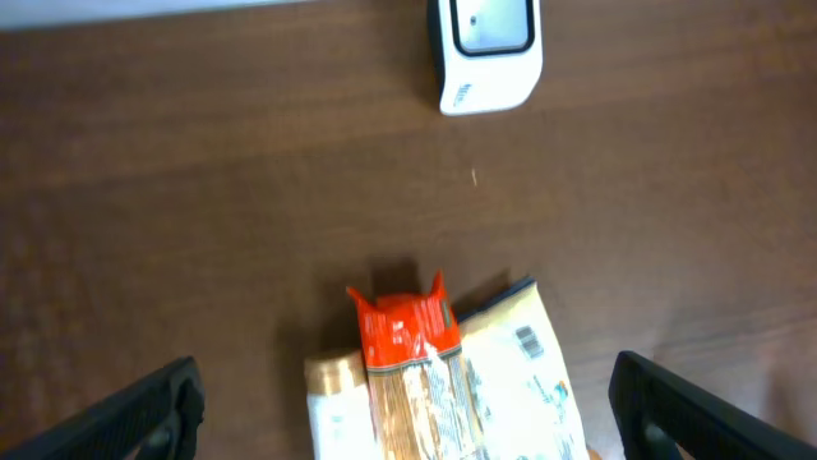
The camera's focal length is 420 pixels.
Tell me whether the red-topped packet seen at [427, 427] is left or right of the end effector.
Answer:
right
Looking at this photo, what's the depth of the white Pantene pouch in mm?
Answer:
344
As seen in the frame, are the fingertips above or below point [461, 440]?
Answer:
above
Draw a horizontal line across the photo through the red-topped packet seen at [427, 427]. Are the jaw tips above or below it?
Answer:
above
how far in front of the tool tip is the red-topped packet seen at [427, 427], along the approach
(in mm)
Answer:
153
